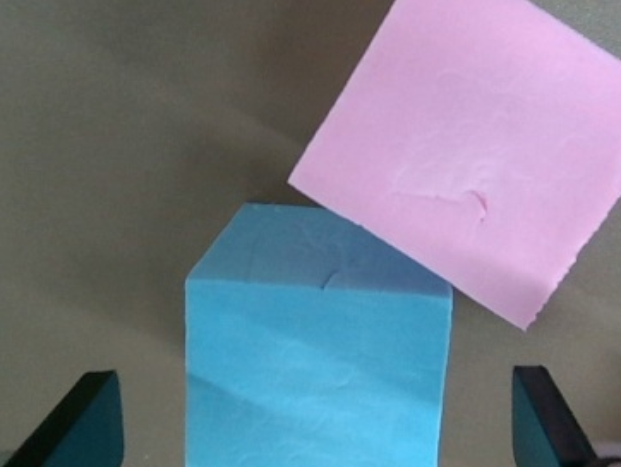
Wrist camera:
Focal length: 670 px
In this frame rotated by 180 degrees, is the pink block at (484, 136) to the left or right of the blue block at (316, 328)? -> left
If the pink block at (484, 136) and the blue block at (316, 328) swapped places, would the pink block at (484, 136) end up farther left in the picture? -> yes
